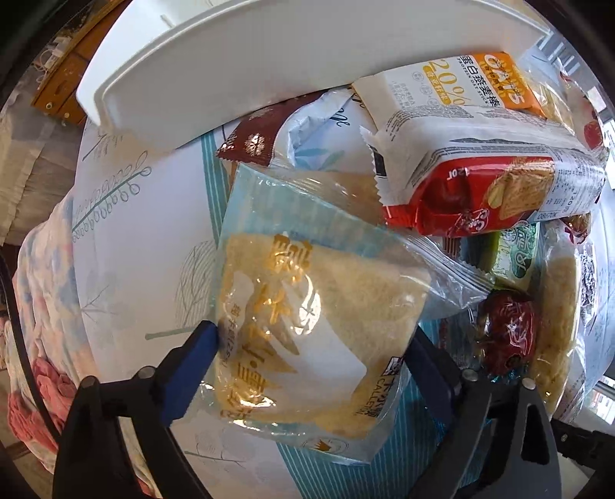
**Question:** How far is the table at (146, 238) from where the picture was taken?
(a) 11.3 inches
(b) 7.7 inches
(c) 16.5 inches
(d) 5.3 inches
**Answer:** d

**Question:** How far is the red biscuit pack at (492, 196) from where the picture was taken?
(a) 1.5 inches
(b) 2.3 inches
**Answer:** b

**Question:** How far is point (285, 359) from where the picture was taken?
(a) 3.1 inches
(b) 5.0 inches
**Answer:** a

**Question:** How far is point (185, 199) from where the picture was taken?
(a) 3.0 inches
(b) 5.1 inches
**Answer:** b

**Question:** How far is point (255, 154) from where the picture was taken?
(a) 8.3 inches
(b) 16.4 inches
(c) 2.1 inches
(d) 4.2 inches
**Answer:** d

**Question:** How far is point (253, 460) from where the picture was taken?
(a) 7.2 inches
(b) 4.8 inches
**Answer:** b

